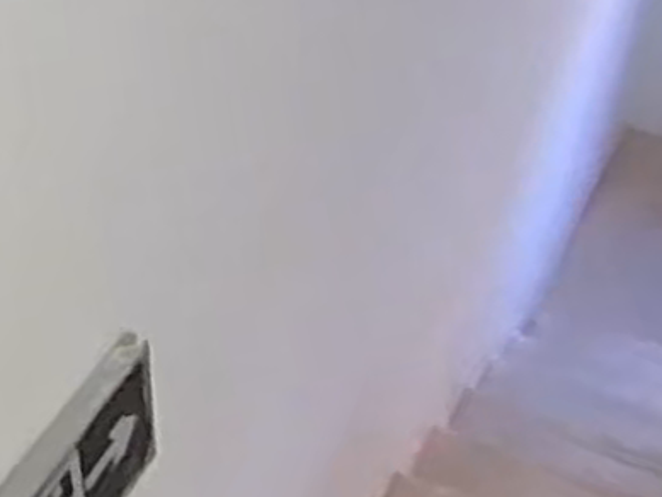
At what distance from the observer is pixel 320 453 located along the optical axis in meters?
1.846

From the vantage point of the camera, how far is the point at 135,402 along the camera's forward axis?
3.194 ft

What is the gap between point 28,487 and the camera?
2.748ft

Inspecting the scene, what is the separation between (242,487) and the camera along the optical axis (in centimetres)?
170.2

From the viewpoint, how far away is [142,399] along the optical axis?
0.982 metres

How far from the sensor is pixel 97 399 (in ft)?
3.001

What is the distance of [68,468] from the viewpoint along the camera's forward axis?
0.887 m

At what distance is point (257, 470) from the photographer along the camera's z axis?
1753 mm
